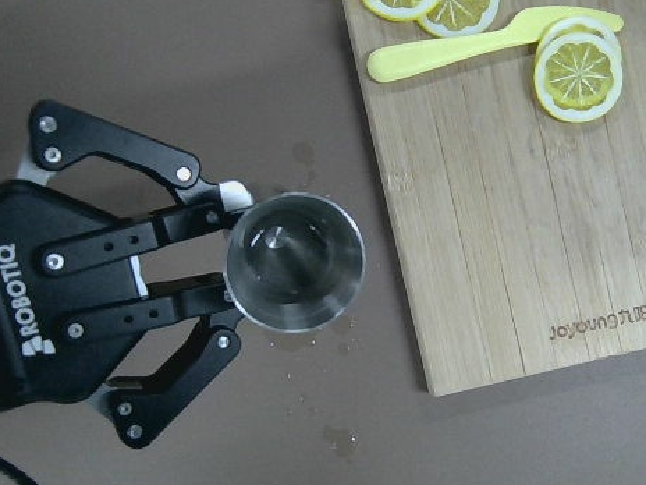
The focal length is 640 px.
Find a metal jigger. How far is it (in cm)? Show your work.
Pixel: (294, 265)
Opposite edges: (284, 330), (306, 194)
Size in the image = sqrt((306 - 284)^2 + (330 - 194)^2) = 138 px
True size: about 4.6 cm
Distance from the camera = focal length * true size / size in the image = 640 * 4.6 / 138 = 21.3 cm
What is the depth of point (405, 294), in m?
0.441
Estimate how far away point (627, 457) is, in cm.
45.0
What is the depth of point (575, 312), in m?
0.430
